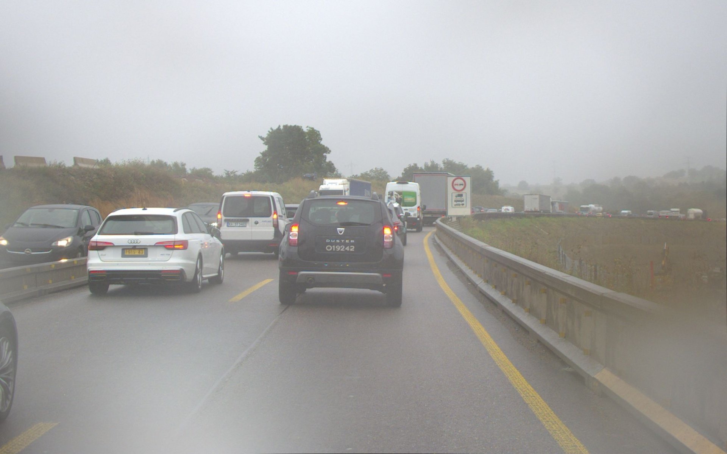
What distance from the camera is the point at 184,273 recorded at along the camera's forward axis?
20165 millimetres

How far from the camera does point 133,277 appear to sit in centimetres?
2019

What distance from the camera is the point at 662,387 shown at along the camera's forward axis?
8.73 meters

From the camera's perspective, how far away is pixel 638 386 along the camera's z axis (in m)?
9.51

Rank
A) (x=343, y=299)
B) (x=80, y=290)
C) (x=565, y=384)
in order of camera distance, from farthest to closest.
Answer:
(x=80, y=290) → (x=343, y=299) → (x=565, y=384)

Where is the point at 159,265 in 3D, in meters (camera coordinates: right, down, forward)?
(-3.12, 0.66, 20.11)

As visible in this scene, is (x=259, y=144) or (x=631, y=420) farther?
(x=259, y=144)

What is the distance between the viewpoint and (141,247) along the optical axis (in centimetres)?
2018

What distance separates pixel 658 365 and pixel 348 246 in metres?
9.67

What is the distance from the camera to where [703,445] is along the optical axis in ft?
24.3

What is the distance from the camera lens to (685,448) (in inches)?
307

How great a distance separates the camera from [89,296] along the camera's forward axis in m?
20.1

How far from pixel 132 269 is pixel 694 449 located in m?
13.9

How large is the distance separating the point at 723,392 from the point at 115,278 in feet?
47.1

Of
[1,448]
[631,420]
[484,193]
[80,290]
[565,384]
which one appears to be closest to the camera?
[1,448]

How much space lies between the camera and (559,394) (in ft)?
34.9

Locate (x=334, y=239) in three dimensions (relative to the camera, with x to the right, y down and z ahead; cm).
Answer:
(-37, 23, 1811)

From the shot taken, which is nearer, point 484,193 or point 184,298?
point 184,298

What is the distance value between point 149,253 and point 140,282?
49 cm

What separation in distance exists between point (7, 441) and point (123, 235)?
1224cm

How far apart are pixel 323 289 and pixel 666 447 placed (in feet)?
34.0

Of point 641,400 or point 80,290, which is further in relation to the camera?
point 80,290

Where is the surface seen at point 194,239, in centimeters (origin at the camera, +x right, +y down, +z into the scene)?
(-261, 26, 2028)
